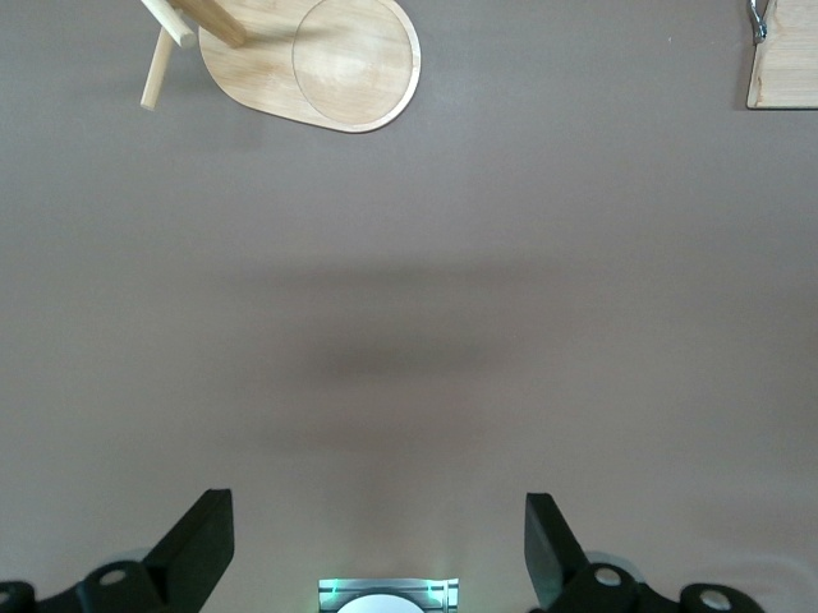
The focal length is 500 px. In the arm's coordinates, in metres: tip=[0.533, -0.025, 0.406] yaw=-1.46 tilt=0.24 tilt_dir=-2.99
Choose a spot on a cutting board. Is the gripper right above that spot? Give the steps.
Cutting board: at (334, 64)
Spot straight below the gripper: (398, 251)
Offset right in the image ≈ -0.057 m
Offset up in the image ≈ 0.190 m
Image right, in the arm's axes = (cos(yaw), sin(yaw)) = (cos(-1.46), sin(-1.46)) = (0.111, -0.994)
Image up, in the arm's axes = (-sin(yaw), cos(yaw)) = (0.994, 0.111)
Move = offset right × image right + offset up × image up = -0.057 × (0.111, -0.994) + 0.190 × (0.994, 0.111) = (0.183, 0.078) m
Target = tip + move = (0.533, -0.025) + (0.183, 0.078) = (0.716, 0.053) m
Distance to move = √(0.183² + 0.078²) = 0.199 m
Lined up (within 0.02 m)? 0.199 ≥ 0.02, so no
